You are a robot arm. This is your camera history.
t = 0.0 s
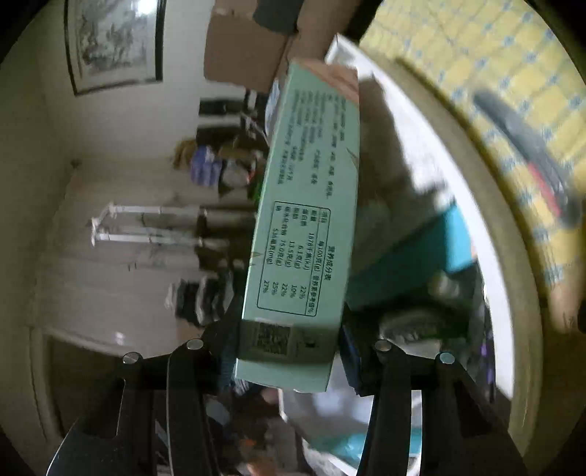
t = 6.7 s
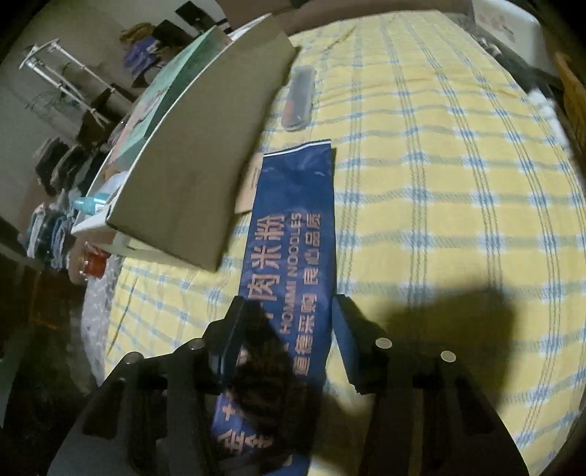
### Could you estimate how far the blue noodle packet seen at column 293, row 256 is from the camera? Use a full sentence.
The blue noodle packet seen at column 293, row 256 is at a depth of 128 millimeters.

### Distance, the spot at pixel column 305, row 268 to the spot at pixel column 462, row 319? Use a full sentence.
The straight-line distance between the spot at pixel column 305, row 268 and the spot at pixel column 462, row 319 is 92 millimeters.

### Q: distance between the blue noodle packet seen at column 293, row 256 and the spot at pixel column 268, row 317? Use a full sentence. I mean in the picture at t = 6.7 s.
From the blue noodle packet seen at column 293, row 256 to the spot at pixel column 268, row 317 it is 37 millimeters.

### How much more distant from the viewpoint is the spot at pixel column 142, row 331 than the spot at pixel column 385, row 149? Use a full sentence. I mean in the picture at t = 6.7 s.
Behind the spot at pixel column 385, row 149, at a greater camera distance, sits the spot at pixel column 142, row 331, by 63 millimeters.

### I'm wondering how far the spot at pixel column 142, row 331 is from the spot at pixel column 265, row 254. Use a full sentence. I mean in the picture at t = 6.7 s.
The straight-line distance between the spot at pixel column 265, row 254 and the spot at pixel column 142, row 331 is 195 millimeters.

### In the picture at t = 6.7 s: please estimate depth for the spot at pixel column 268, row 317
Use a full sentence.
The range from the camera to the spot at pixel column 268, row 317 is 116 millimeters.

